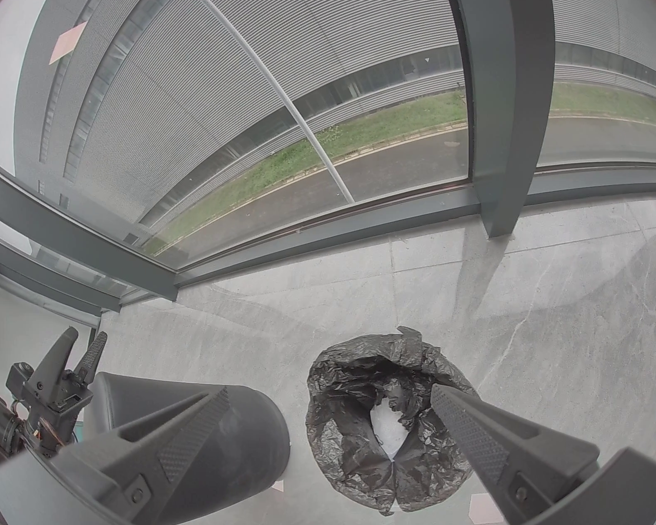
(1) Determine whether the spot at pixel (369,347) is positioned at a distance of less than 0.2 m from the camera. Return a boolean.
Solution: False
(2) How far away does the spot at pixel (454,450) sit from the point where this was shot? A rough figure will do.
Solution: The camera is 17 cm from the spot at pixel (454,450).
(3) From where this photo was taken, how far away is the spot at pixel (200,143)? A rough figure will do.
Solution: Roughly 45 cm from the viewpoint.
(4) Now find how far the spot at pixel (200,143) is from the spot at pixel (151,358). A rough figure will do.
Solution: Looks like 125 cm.
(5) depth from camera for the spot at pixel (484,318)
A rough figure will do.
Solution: 41 cm from the camera.
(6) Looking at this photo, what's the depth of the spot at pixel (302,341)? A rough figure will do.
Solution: Looks like 59 cm.
